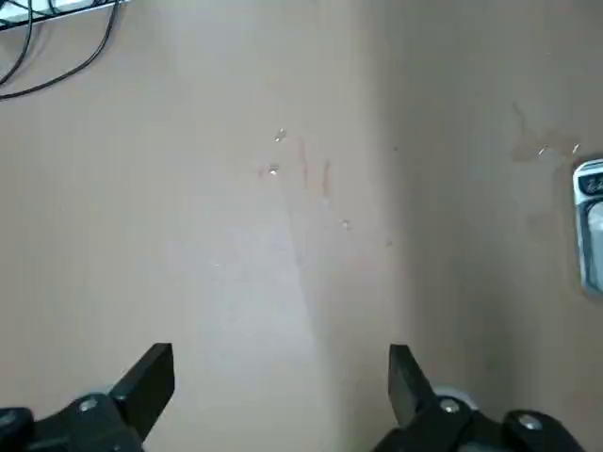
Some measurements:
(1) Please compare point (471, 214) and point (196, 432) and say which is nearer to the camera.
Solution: Point (471, 214)
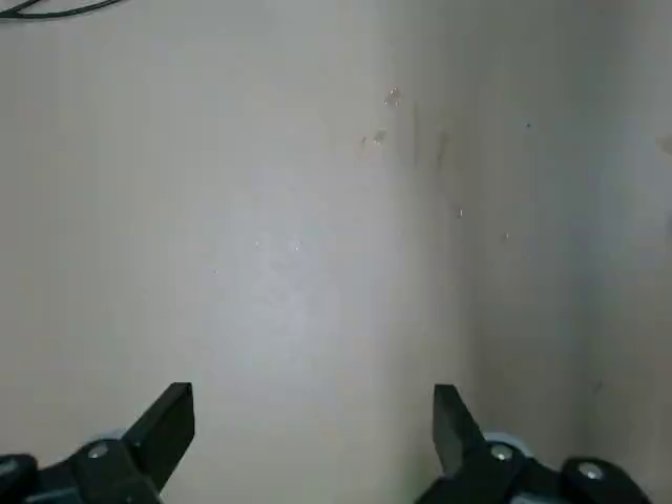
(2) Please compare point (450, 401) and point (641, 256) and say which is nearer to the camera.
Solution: Point (450, 401)
